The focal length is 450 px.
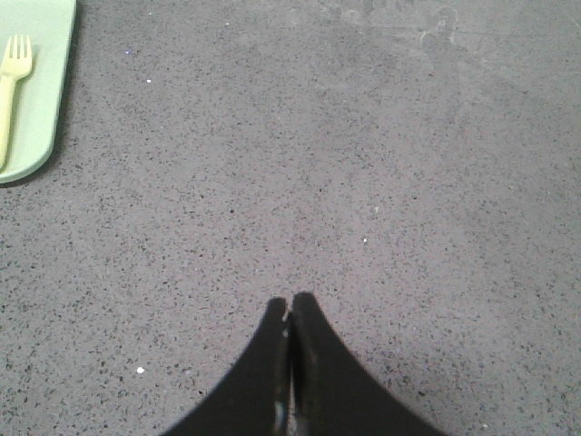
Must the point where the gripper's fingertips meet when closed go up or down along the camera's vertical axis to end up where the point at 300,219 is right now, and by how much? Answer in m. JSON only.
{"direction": "up", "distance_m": 0.023}

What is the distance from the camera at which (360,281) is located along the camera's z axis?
31.5 cm

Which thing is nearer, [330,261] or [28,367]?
[28,367]

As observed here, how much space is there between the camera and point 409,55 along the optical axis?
480 mm

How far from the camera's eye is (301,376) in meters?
0.087

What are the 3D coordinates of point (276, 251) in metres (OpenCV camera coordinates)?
(-0.008, 0.032, 0.323)

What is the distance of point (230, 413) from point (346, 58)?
446mm

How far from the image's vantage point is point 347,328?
29.4 centimetres

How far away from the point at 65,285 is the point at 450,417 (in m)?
0.253

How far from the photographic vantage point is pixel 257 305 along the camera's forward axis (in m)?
0.297

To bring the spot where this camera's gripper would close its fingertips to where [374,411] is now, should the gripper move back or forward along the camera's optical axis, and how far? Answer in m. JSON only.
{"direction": "back", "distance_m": 0.051}

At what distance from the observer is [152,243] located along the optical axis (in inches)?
12.48

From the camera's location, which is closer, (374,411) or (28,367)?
(374,411)

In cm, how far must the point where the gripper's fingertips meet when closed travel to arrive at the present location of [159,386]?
18.1

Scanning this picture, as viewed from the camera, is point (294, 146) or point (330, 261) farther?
point (294, 146)

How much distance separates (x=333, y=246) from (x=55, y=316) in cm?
18.9

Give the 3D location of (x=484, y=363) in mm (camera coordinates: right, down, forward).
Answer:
(126, 100, 288)

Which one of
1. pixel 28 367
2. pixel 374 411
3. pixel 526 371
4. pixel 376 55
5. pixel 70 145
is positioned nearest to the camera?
pixel 374 411

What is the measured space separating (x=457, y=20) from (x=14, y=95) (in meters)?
0.474

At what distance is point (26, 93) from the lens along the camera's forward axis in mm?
390

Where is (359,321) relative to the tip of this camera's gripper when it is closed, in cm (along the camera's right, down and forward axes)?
(4.5, 4.3, 18.1)

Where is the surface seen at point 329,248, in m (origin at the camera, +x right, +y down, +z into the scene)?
(0.030, 0.030, 0.328)

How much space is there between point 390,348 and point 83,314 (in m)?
0.196

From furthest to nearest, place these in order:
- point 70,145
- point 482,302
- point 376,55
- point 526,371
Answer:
point 376,55
point 70,145
point 482,302
point 526,371

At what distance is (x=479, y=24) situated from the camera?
0.530m

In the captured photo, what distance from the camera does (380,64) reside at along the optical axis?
0.466m

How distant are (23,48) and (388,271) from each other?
385 mm
